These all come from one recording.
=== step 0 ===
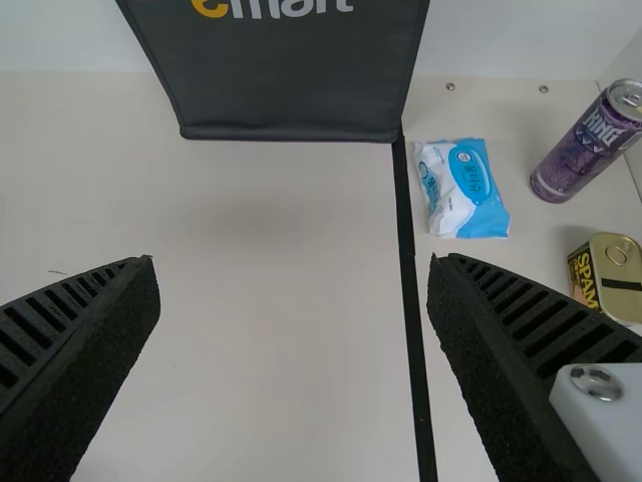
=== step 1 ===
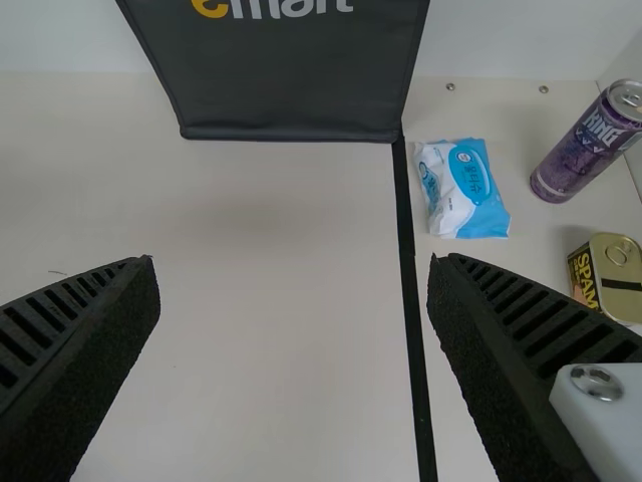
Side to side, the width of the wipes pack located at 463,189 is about 8 cm.
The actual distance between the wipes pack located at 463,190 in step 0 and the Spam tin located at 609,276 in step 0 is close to 18 cm.
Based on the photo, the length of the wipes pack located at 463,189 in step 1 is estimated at 12 cm.
